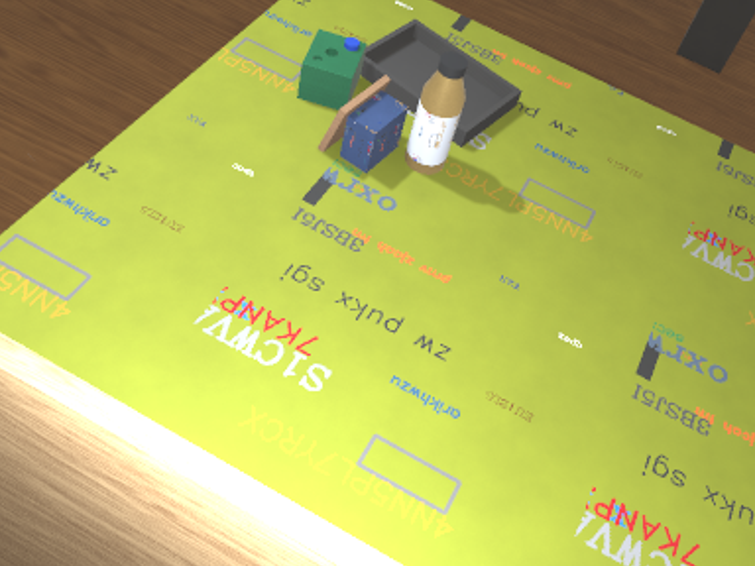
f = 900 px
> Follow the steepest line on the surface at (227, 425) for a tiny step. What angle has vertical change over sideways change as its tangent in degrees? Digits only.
0
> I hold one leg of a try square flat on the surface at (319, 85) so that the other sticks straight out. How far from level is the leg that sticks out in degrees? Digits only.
0
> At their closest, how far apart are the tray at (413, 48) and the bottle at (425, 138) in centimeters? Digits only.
2.8
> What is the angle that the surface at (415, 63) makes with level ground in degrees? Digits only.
0
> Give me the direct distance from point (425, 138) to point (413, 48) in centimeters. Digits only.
23.1
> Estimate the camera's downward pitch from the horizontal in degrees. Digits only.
52
